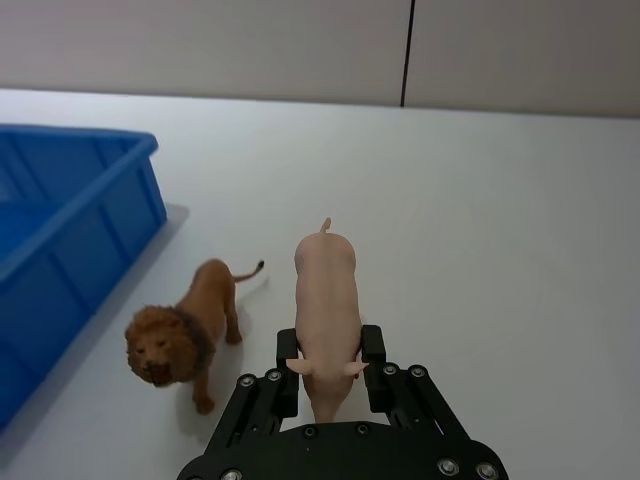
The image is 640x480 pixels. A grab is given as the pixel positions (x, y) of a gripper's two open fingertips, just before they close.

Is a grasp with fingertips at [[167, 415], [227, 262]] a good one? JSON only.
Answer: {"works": true}

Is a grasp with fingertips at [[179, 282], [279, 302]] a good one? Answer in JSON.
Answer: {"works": true}

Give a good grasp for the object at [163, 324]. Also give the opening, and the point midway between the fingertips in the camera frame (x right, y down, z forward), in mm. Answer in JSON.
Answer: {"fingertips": [[139, 409], [234, 263]], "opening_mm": 90, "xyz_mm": [-62, 42, 196]}

